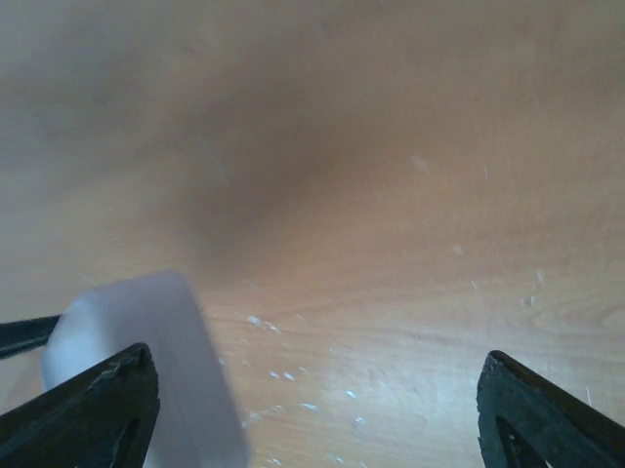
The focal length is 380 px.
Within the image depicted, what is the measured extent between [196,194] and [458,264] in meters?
0.174

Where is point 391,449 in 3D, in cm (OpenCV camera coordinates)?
(4.7, 13.1, 22.8)

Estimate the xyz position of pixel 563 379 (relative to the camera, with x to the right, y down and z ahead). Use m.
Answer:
(0.115, 0.068, 0.173)

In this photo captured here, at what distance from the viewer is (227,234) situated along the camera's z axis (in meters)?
0.256

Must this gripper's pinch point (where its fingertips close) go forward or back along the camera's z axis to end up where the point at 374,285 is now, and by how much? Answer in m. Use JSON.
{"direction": "forward", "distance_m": 0.115}

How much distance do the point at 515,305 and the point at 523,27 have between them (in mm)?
120

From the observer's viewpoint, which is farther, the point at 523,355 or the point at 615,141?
the point at 523,355

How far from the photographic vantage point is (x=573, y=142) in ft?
0.502

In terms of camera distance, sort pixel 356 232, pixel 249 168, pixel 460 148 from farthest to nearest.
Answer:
pixel 249 168 > pixel 356 232 > pixel 460 148

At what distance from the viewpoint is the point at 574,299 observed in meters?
0.164

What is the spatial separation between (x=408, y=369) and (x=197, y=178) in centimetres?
17.9

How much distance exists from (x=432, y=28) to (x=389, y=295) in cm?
13.2

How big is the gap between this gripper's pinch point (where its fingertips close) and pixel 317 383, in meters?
0.162

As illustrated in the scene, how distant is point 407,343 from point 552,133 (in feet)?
0.406

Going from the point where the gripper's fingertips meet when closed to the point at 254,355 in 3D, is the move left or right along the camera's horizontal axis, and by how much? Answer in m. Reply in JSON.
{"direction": "left", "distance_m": 0.042}

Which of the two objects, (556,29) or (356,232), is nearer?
(556,29)

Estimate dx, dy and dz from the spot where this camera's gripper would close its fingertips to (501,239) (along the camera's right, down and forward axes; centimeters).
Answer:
(8.5, -2.9, 7.8)

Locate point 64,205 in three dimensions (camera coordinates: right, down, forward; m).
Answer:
(-0.227, -0.025, 0.348)

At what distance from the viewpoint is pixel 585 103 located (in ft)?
0.487

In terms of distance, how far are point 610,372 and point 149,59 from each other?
12.33 inches

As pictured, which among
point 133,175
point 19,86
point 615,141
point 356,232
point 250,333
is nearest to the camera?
point 615,141

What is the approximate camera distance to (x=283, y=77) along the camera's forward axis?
0.693ft

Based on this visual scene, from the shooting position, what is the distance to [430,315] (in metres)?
0.198

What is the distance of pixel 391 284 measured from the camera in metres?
0.206

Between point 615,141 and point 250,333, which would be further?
point 250,333

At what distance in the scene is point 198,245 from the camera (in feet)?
0.891

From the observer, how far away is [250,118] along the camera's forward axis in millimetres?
227
